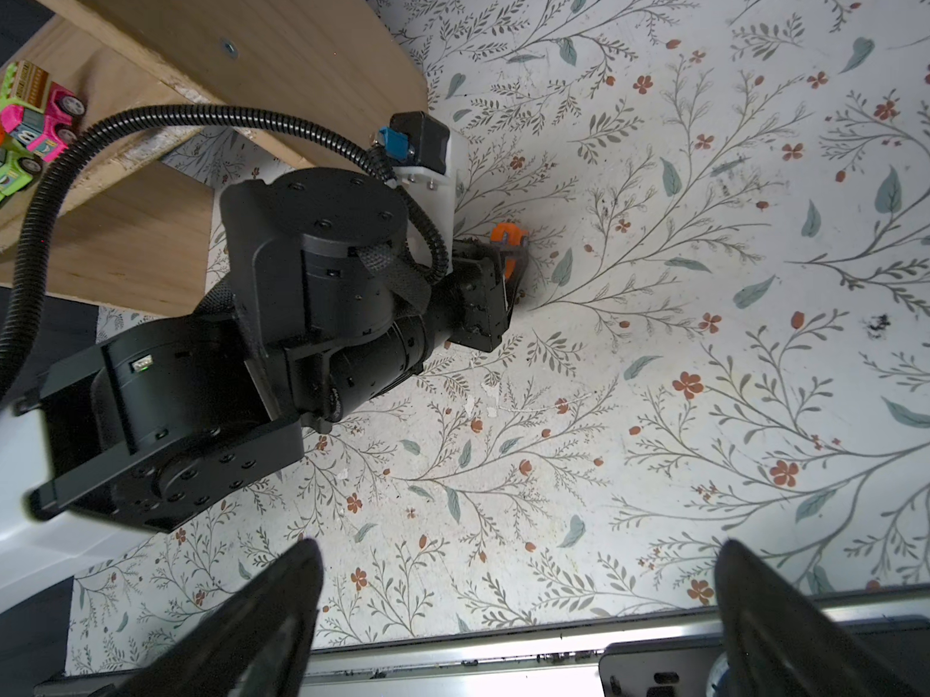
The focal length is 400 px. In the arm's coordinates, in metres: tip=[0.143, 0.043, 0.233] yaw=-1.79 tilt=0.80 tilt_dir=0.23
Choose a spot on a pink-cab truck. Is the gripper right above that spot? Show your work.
Pink-cab truck: pixel (59, 110)
Where the gripper would land: (637, 475)
Offset right in the image ≈ -0.342 m
Offset up in the image ≈ 0.233 m
Image right, in the arm's axes = (cos(yaw), sin(yaw)) = (cos(-1.79), sin(-1.79)) = (-0.217, -0.976)
Image up, in the arm's axes = (-sin(yaw), cos(yaw)) = (0.976, -0.217)
Move = offset right * image right + offset up * image up = -0.342 * (-0.217, -0.976) + 0.233 * (0.976, -0.217) = (0.302, 0.283) m
Target = tip + move = (0.143, 0.043) + (0.302, 0.283) = (0.445, 0.326) m
Distance to move = sqrt(0.302^2 + 0.283^2) = 0.414 m
Lined up (within 0.02 m)? 0.414 >= 0.02, so no
